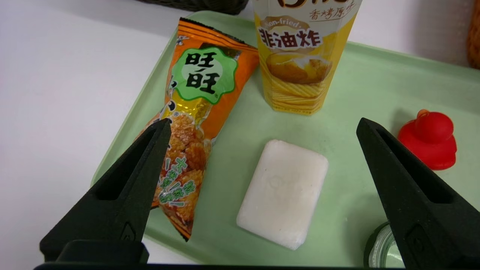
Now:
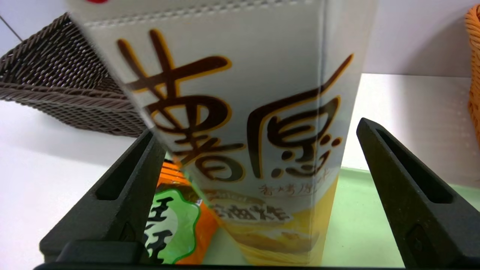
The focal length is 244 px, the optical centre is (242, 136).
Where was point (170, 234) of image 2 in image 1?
[218, 75]
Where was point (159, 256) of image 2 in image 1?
[211, 88]
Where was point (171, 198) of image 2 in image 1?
[215, 53]
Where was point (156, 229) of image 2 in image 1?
[207, 72]
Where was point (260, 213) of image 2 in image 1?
[302, 39]
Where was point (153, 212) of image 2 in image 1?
[203, 61]
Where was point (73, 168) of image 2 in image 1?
[114, 31]
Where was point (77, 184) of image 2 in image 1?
[121, 45]
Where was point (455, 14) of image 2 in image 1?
out of view
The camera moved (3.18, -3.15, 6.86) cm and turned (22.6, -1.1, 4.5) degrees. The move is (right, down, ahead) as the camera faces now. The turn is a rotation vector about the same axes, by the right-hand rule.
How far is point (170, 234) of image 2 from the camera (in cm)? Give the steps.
Same point in image 1: (218, 75)
Lens distortion: small
Without the rotation = (218, 75) rotated by (-22.6, 1.1, -4.5) degrees = (222, 175)
Disparity in y = 175 - 234 = -59 px
Pixels from centre = 175 - 136 = 39 px
Depth = (focal length * move down - pixels from centre * move ahead) / disparity = (244 * (-3.15) - 39 * 6.86) / (-59) = (-768.6 - 267.54) / (-59) = -1036.14 / (-59) = 17.6 cm
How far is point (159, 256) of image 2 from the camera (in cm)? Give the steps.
Same point in image 1: (211, 88)
Lens distortion: small
Without the rotation = (211, 88) rotated by (-22.6, 1.1, -4.5) degrees = (216, 188)
Disparity in y = 188 - 256 = -68 px
Pixels from centre = 188 - 136 = 52 px
Depth = (focal length * move down - pixels from centre * move ahead) / disparity = (244 * (-3.15) - 52 * 6.86) / (-68) = (-768.6 - 356.72) / (-68) = -1125.32 / (-68) = 16.5 cm
